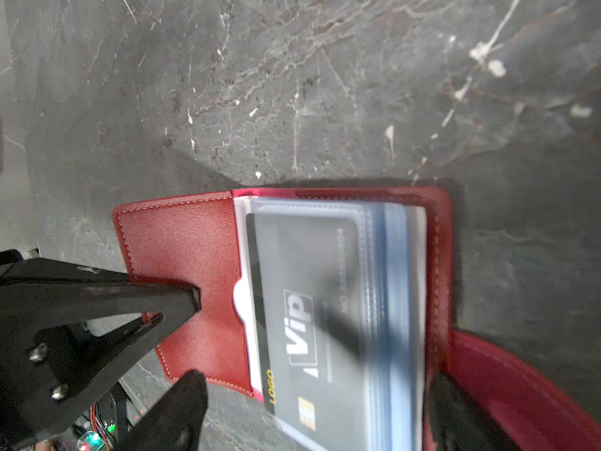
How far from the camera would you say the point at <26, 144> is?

About 456 millimeters.

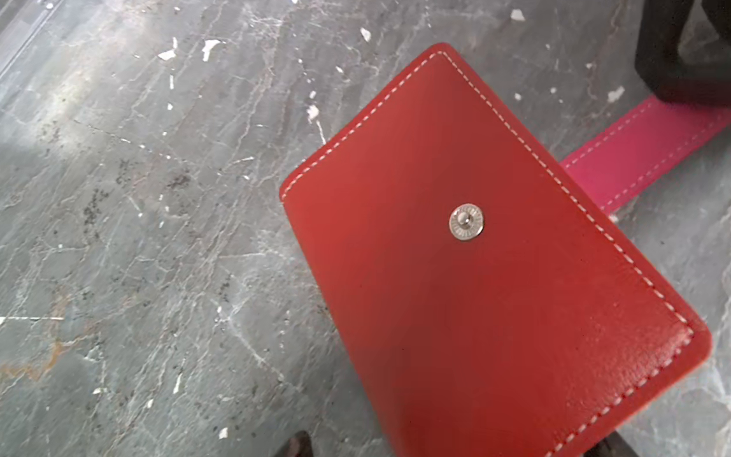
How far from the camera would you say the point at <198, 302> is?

About 172 millimeters.

